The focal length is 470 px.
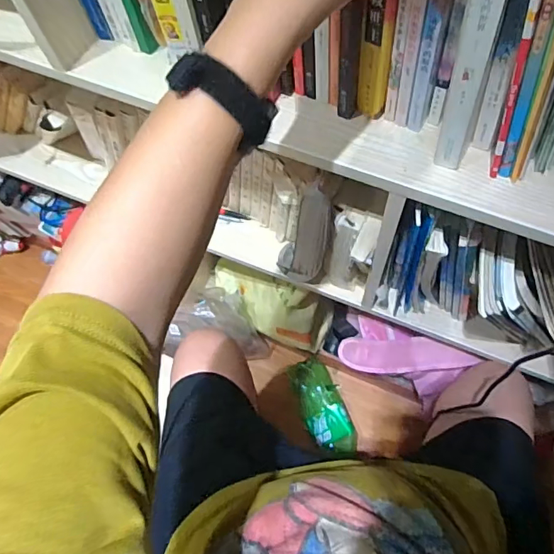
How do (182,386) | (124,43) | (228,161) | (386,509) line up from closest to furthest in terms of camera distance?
(228,161) < (386,509) < (124,43) < (182,386)

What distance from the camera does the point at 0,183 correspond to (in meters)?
1.128

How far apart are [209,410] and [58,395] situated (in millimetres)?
448

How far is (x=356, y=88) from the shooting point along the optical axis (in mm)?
477

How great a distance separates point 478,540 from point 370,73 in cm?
44.9

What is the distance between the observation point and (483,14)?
321mm

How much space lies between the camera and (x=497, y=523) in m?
0.491

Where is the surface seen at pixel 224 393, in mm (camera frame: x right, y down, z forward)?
(-69, 159, 671)

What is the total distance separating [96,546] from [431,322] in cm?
64.9

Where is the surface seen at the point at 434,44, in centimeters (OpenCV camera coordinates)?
(14.0, -20.5, 39.4)

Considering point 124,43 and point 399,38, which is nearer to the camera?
point 399,38

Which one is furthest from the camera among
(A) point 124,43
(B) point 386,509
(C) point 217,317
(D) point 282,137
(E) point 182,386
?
(C) point 217,317

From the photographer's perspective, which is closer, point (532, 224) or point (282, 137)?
point (532, 224)

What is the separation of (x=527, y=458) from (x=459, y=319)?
391mm

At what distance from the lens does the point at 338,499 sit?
1.321ft

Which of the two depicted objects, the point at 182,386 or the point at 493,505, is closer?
the point at 493,505

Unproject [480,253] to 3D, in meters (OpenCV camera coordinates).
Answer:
(0.250, -0.030, 0.555)

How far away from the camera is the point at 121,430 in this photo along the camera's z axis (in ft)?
0.759

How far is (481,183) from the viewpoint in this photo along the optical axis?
1.498 ft

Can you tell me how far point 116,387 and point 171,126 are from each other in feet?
0.465

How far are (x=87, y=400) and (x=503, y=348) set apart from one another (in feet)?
2.165

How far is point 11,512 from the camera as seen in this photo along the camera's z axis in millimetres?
197

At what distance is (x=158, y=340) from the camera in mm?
290
